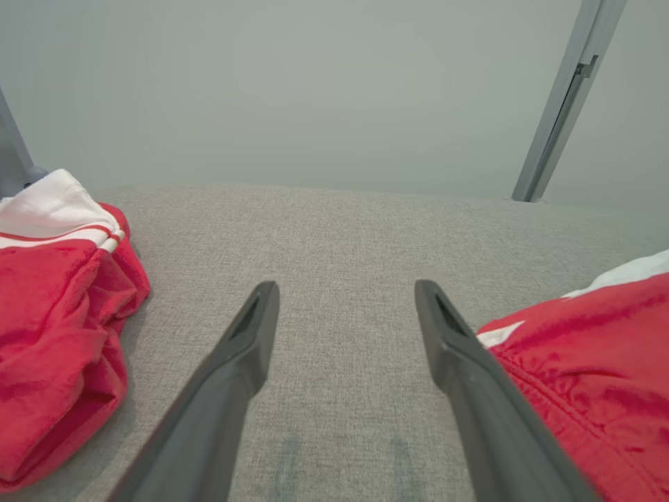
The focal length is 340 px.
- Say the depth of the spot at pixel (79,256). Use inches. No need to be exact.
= 7
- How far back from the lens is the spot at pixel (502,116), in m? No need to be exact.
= 0.59
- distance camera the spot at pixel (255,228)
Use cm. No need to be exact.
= 31
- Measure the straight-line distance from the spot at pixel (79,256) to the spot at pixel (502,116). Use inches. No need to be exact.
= 25
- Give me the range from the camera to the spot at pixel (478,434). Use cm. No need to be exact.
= 6
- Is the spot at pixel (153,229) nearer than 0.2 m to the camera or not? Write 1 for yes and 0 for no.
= 0
